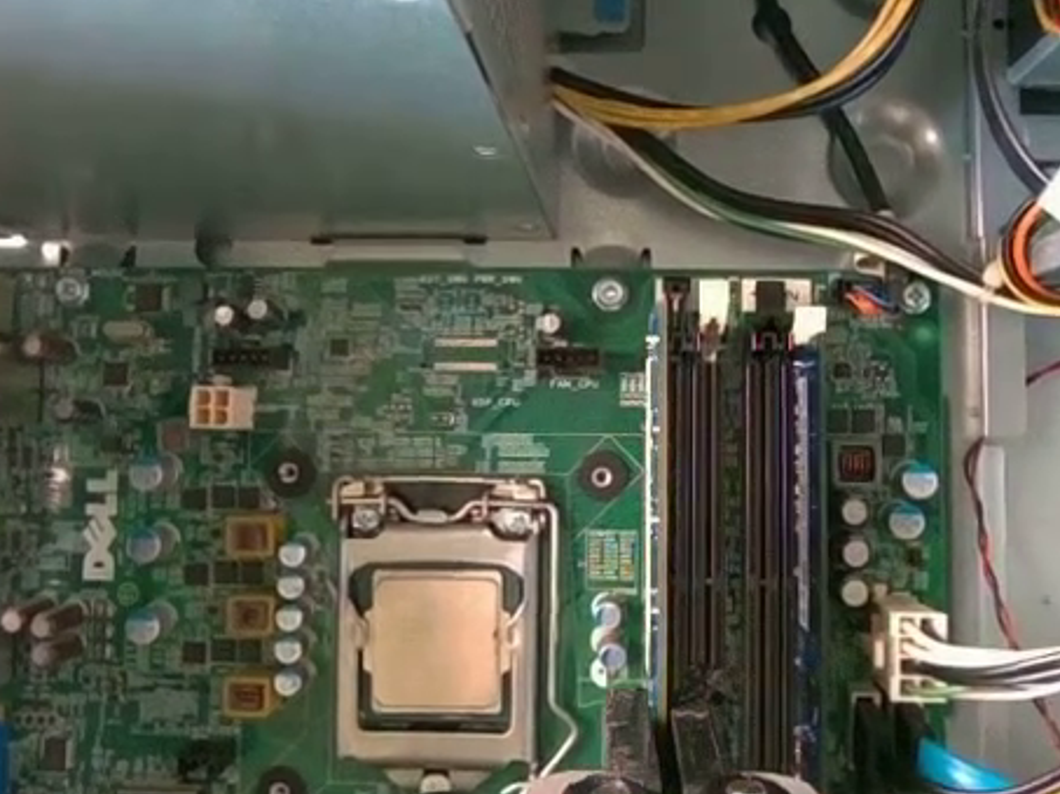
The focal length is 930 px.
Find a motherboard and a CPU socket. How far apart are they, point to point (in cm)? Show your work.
Motherboard: pixel (321, 549), depth ≈ 21.9 cm
CPU socket: pixel (443, 556), depth ≈ 21.6 cm
Difference across the image ≈ 2.9 cm
Depth difference = 21.9 - 21.6 = 0.3 cm
Straight-line distance = √(difference across the image² + depth difference²) = √(2.9² + 0.3²) = 2.9 cm
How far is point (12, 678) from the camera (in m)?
0.220
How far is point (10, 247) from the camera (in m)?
0.236
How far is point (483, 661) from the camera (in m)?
0.212
